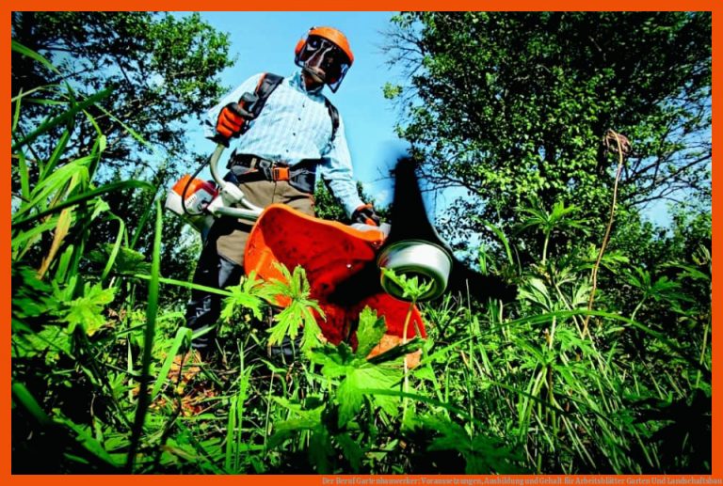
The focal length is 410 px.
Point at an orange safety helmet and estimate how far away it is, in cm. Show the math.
Location: (324, 55)
Edge pixels: (306, 33), (345, 74)
Apparent size = √((345 − 306)² + (74 − 33)²) = 57 px
True size ≈ 29.6 cm
Depth = focal length × true size / apparent size = 410 × 29.6 / 57 = 212.9 cm
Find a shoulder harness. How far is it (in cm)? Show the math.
Location: (273, 85)
Edge pixels: (255, 89), (338, 120)
Apparent size = √((338 − 255)² + (120 − 89)²) = 89 px
True size ≈ 45.0 cm
Depth = focal length × true size / apparent size = 410 × 45.0 / 89 = 207.3 cm
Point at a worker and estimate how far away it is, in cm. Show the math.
Location: (276, 160)
Edge pixels: (197, 349), (335, 30)
Apparent size = √((335 − 197)² + (349 − 30)²) = 348 px
True size ≈ 171.5 cm
Depth = focal length × true size / apparent size = 410 × 171.5 / 348 = 202.1 cm
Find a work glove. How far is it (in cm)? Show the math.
Location: (231, 122)
Edge pixels: (217, 141), (242, 106)
Apparent size = √((242 − 217)² + (141 − 106)²) = 43 px
True size ≈ 17.3 cm
Depth = focal length × true size / apparent size = 410 × 17.3 / 43 = 165.0 cm
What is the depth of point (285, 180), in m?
1.975
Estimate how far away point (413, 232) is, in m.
1.148
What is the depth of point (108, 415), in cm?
88.4
